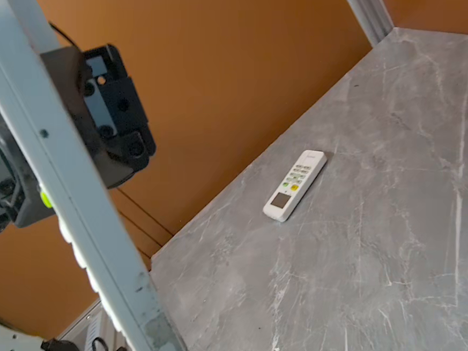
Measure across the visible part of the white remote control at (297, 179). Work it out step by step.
Actual span ≈ 13.3 cm
Endpoints: (272, 217), (317, 151)
Apparent span = sqrt((317 - 272)^2 + (217 - 151)^2) = 80 px
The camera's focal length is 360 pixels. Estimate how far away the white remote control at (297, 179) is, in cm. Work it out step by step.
Depth = focal length * actual span / apparent span = 360 * 13.3 / 80 = 59.9 cm
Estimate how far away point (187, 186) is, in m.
0.780
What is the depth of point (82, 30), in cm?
62.8
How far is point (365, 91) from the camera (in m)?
0.674
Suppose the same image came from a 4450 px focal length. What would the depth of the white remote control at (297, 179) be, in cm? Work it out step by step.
Depth = focal length * actual span / apparent span = 4450 * 13.3 / 80 = 739.8 cm
